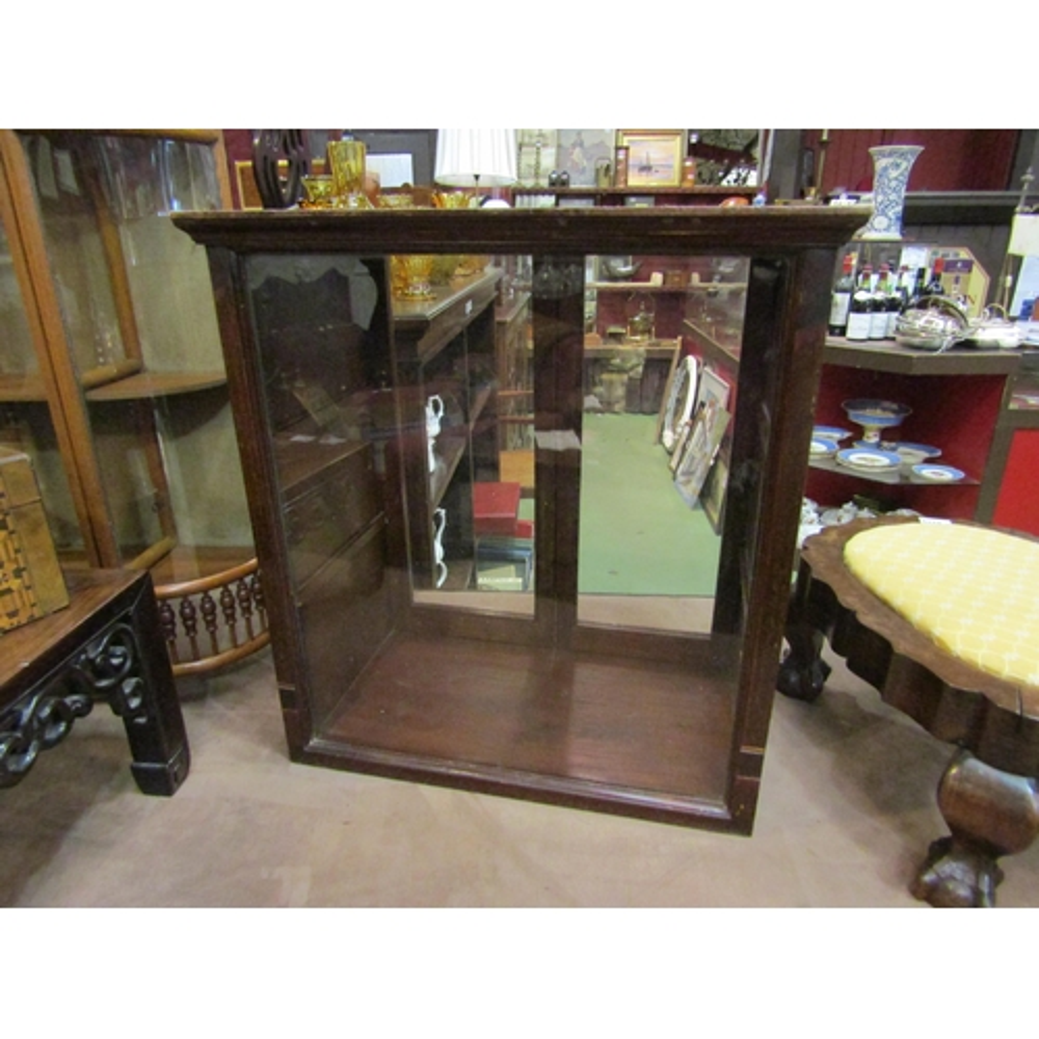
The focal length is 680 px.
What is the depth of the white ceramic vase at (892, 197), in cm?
166.7
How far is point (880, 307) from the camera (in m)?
1.604
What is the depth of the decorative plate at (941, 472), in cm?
161.5
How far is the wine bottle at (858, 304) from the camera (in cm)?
160.8
